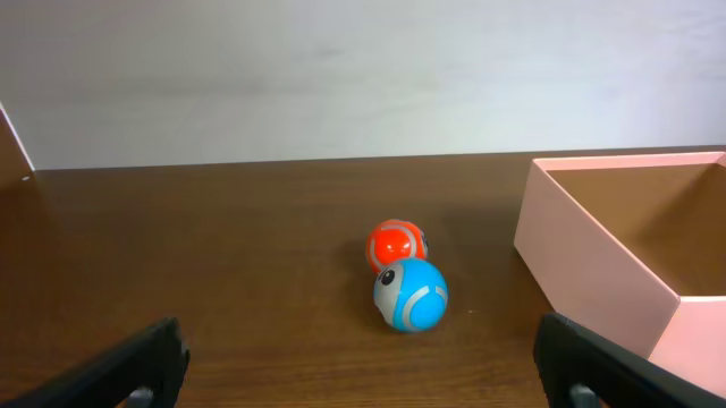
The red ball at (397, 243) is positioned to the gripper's right.
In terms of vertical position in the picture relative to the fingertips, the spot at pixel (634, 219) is further up.
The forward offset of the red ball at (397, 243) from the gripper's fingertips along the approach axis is 20.9 centimetres.
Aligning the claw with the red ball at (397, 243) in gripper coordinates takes 3.0 centimetres to the right and 10.3 centimetres down.
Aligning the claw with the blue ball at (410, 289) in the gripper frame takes 3.5 centimetres to the right and 10.6 centimetres down.
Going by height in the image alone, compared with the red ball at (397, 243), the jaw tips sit lower.
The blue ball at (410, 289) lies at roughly 27.6 centimetres from the camera.
